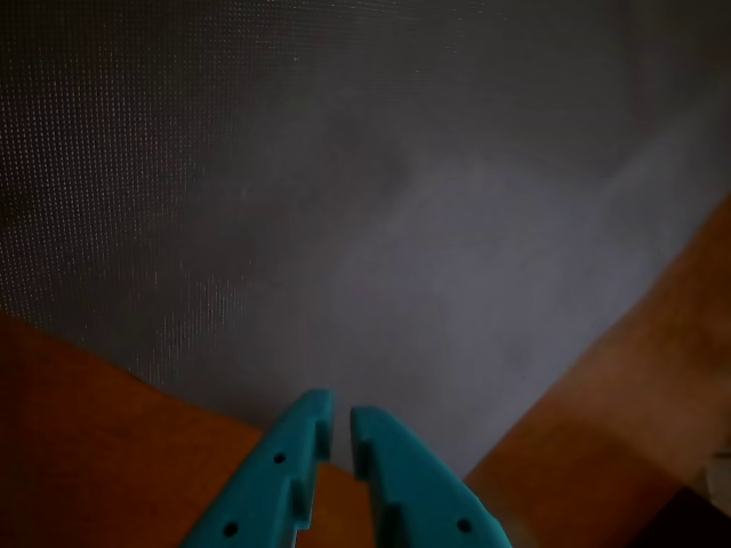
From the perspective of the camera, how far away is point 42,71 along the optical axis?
0.354 feet

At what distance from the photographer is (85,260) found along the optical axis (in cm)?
13.3

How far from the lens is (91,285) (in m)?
0.14

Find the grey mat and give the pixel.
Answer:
(377, 228)

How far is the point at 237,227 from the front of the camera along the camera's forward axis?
15.5 cm

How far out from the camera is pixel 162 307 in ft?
0.50

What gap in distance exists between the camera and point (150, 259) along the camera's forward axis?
0.14 m

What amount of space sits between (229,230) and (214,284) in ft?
0.05

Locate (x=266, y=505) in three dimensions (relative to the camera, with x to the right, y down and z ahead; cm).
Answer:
(-2.3, 3.7, 9.1)

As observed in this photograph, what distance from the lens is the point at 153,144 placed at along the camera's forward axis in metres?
0.13

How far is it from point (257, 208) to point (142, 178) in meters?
0.03

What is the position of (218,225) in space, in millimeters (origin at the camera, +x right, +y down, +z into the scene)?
(-49, -11, 152)

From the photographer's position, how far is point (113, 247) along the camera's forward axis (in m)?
0.14
